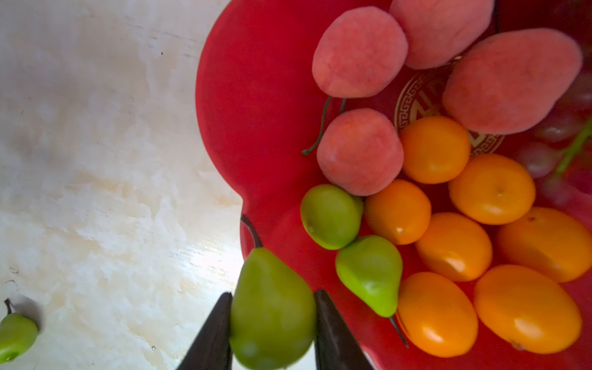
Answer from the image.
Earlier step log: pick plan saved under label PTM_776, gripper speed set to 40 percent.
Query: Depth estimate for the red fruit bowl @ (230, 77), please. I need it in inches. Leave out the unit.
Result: 4.2
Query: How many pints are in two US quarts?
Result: Four pints
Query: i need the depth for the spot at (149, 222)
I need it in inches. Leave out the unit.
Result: 6.8
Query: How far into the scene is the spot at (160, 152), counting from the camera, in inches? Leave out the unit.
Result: 6.4
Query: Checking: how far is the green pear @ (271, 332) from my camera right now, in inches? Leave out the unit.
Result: 3.1
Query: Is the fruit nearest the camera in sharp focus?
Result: No, it looks a bit blurry
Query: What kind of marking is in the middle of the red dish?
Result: A round gold decorative emblem
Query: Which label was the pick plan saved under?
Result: PTM_776
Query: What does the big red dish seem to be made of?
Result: It looks like it is made of smooth plastic.
